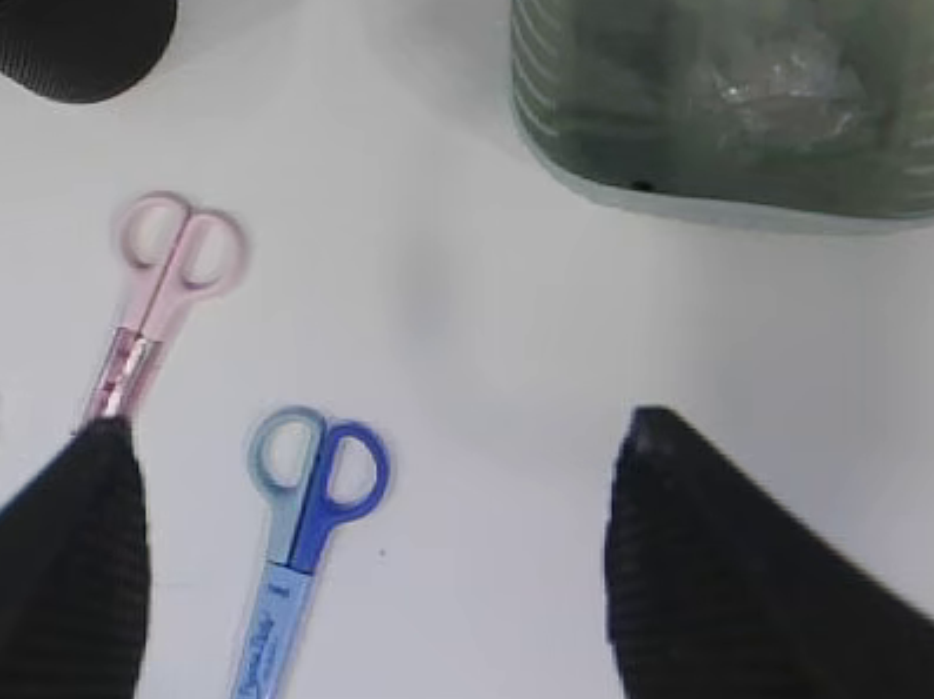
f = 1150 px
the green basket @ [565, 38] L-R distance from jaws = right by 8.1 centimetres
the crumpled plastic sheet @ [777, 83] lateral offset from jaws = right by 14.0 centimetres
